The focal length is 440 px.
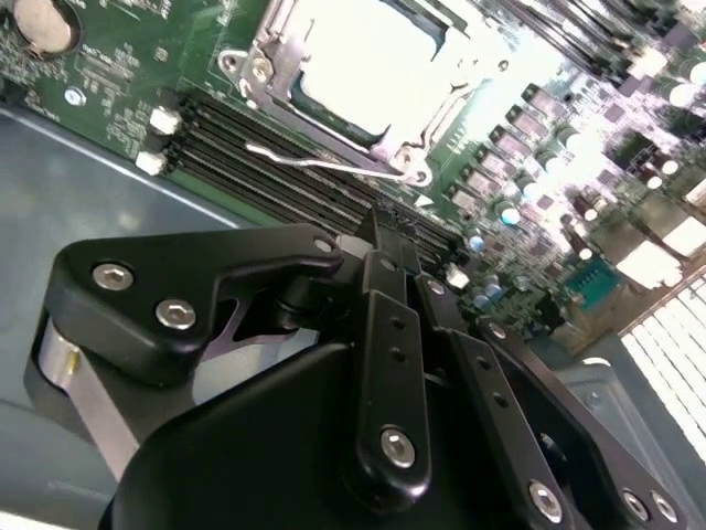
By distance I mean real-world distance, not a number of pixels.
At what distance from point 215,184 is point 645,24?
182 mm

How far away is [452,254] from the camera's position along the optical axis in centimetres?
21.1

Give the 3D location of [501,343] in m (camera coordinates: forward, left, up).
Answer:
(0.111, -0.038, -0.021)

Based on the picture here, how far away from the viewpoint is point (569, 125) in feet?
0.61

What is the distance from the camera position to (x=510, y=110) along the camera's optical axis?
0.601ft

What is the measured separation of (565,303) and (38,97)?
272mm

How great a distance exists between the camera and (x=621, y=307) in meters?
0.21

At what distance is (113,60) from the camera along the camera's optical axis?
0.18 metres

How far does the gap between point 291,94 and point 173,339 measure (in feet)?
0.44

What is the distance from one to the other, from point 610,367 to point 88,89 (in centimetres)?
26.3

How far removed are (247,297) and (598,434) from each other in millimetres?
80

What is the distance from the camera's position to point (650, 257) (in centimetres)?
18.9

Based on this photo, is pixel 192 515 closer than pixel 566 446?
Yes

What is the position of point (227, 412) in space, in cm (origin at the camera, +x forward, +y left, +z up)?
(6.4, 1.8, -2.2)

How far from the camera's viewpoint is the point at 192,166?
0.646 ft

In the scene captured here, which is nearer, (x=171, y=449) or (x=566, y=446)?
(x=171, y=449)

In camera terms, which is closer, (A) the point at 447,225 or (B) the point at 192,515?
(B) the point at 192,515

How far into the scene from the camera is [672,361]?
0.18 meters

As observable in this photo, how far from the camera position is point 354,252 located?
0.418 feet

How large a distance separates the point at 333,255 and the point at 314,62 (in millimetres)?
95

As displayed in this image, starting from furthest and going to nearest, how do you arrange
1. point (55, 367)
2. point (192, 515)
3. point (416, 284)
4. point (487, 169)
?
point (487, 169) → point (416, 284) → point (55, 367) → point (192, 515)

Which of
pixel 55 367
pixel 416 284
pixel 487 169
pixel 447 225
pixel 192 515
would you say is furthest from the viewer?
pixel 447 225

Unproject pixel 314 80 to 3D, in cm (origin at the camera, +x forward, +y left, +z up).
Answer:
(17.1, 1.4, 7.2)
